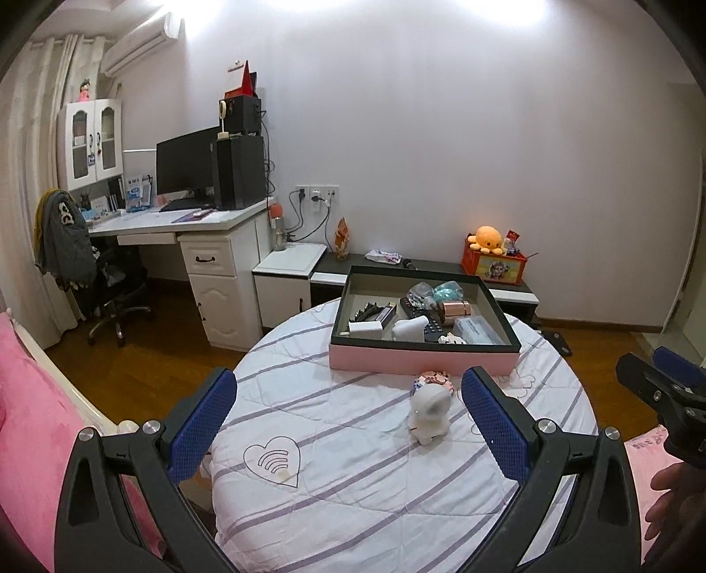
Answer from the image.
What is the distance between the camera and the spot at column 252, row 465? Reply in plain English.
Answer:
The spot at column 252, row 465 sits about 23.8 centimetres away.
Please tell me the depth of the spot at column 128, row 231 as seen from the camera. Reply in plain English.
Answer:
The depth is 111.4 centimetres.
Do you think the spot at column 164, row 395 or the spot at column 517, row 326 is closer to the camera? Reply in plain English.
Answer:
It's the spot at column 517, row 326.
